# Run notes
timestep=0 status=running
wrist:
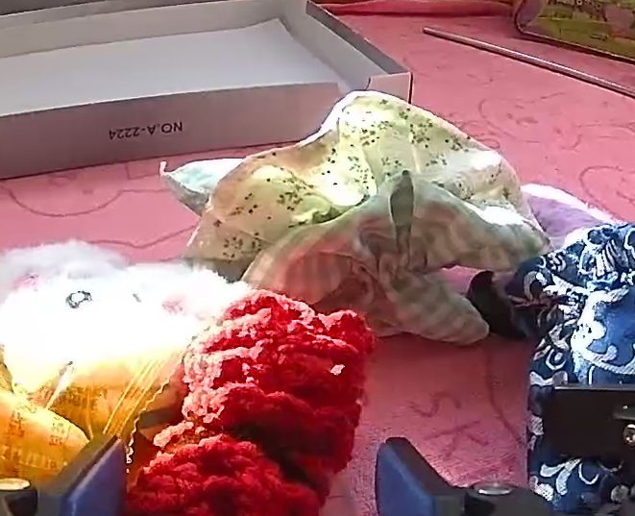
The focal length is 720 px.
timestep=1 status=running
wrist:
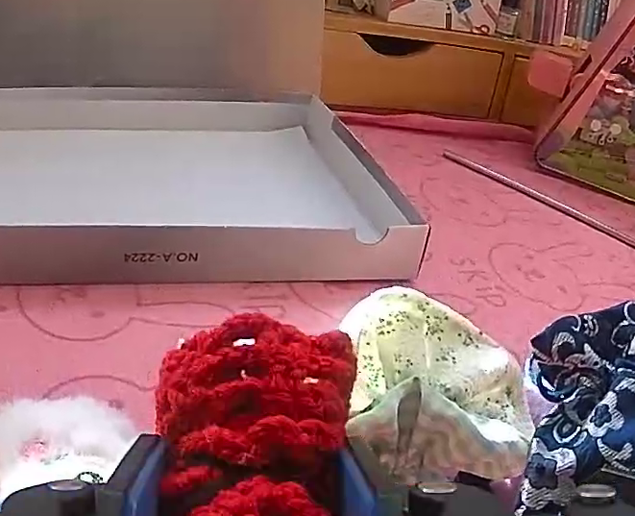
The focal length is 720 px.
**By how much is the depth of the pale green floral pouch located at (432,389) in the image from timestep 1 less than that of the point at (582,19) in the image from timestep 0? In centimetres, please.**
35 centimeters

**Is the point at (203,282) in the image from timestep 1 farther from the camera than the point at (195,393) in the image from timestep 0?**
yes

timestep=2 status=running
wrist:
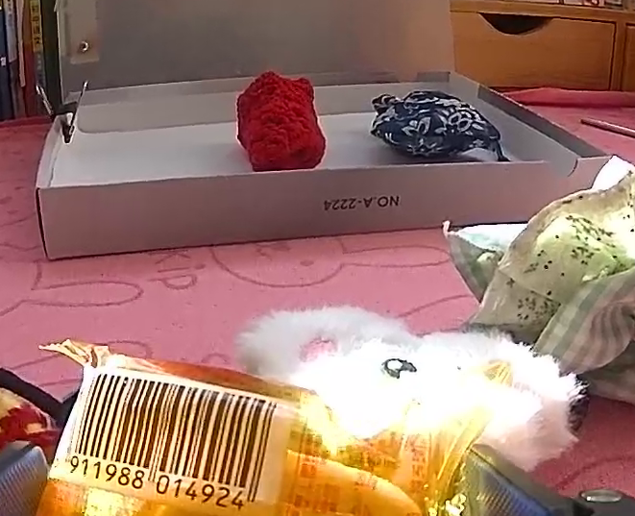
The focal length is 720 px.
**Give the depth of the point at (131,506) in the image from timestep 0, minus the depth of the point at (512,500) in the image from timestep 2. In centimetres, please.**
3 centimeters

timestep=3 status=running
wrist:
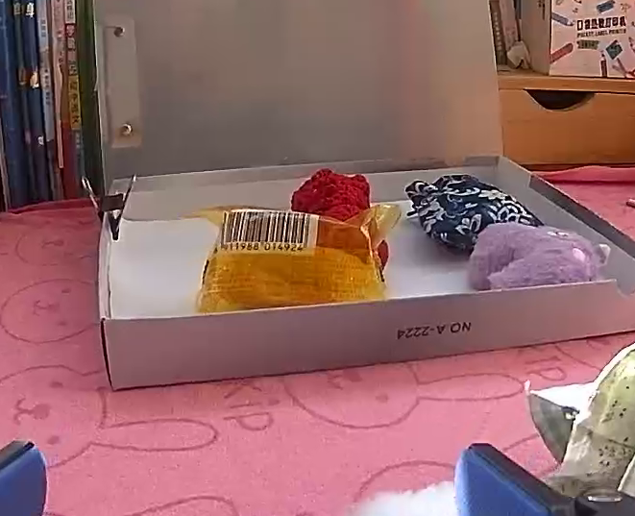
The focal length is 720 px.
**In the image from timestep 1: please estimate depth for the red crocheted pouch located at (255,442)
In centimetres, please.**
13 centimeters

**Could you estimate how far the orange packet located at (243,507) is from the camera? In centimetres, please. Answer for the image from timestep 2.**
12 centimeters

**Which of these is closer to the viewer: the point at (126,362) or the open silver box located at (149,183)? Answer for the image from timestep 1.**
the point at (126,362)

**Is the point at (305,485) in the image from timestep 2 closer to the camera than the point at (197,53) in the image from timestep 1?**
yes

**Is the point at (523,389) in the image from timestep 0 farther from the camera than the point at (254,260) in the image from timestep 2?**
no

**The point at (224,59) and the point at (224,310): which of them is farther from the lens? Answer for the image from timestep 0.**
the point at (224,59)

